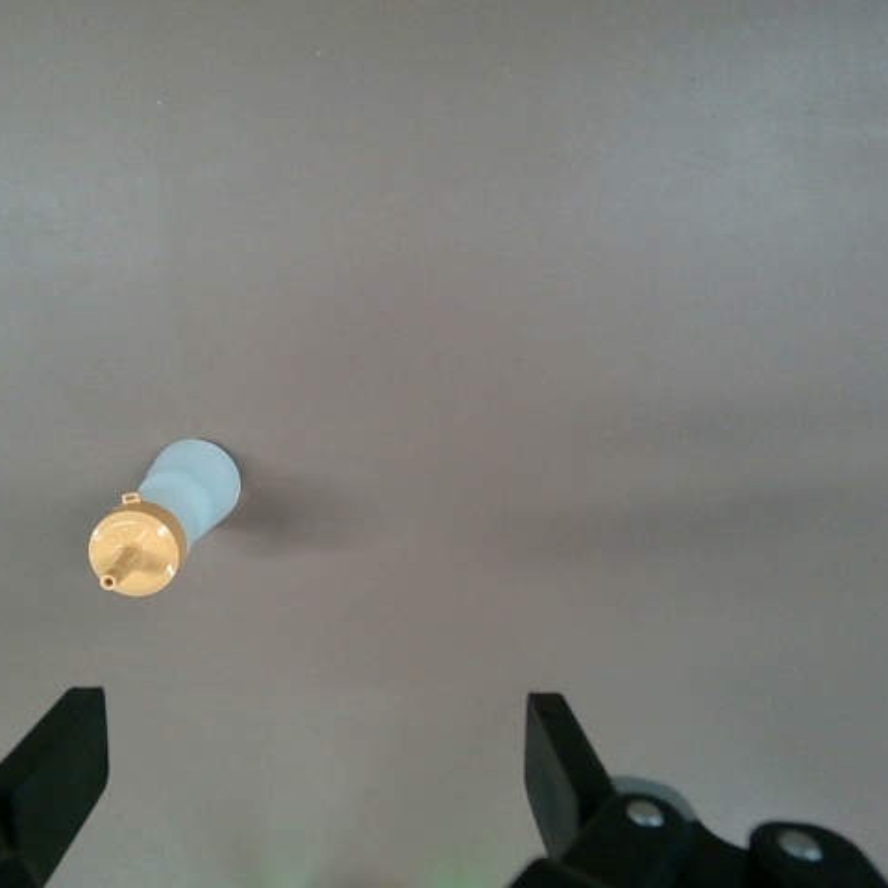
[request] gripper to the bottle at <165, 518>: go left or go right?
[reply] Left.
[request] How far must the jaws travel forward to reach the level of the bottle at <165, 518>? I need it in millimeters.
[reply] 253 millimeters.
